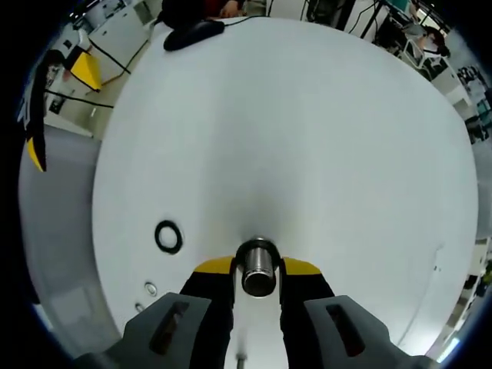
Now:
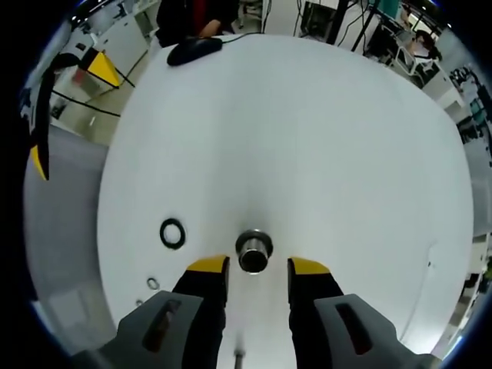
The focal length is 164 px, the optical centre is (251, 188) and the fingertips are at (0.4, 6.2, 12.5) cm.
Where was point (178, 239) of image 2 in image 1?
[175, 243]
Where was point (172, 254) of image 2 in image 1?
[169, 259]
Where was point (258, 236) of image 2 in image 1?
[263, 245]
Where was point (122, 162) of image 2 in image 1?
[115, 158]
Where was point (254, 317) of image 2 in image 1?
[256, 321]
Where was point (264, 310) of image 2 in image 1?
[265, 314]
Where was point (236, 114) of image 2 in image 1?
[238, 102]
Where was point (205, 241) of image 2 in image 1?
[204, 246]
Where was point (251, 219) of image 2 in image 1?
[252, 223]
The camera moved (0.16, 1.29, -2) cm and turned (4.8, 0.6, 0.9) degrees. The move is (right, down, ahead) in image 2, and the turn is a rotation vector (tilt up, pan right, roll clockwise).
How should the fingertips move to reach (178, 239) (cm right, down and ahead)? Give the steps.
Match in image 1: (175, 243)
Lens distortion: significant, but it mostly cancels in the depth
Without the rotation = (175, 243) rotated by (-4.8, -0.6, -0.9) degrees = (171, 260)
Parallax in y = 260 - 239 = 21 px
Pixels from centre = 260 - 188 = 72 px
Depth = (focal length · move down - pixels from centre · move ahead) / parallax = (164 · 1.29 - 72 · (-2)) / 21 = (211.56 - (-144)) / 21 = 355.56 / 21 = 16.9 cm
Right of the camera ≈ -8.4 cm
Down from the camera ≈ 6.0 cm
From the fingertips = (right, down, depth) - fingertips = (-8.4, 6.0, 16.9) - (0.4, 6.2, 12.5) = (-8.8, -0.2, 4.4) cm
If I closed now, would that point be between the fingertips? no
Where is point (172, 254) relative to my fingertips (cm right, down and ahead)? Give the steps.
Match in image 1: (169, 259)
Lens distortion: significant, but it mostly cancels in the depth
Without the rotation = (169, 259) rotated by (-4.8, -0.6, -0.9) degrees = (165, 278)
Parallax in y = 278 - 254 = 24 px
Pixels from centre = 278 - 188 = 90 px
Depth = (focal length · move down - pixels from centre · move ahead) / parallax = (164 · 1.29 - 90 · (-2)) / 24 = (211.56 - (-180)) / 24 = 391.56 / 24 = 16.3 cm
Right of the camera ≈ -9.2 cm
Down from the camera ≈ 7.8 cm
From the fingertips = (right, down, depth) - fingertips = (-9.2, 7.8, 16.3) - (0.4, 6.2, 12.5) = (-9.6, 1.6, 3.8) cm
If I closed now, would that point be between the fingertips? no
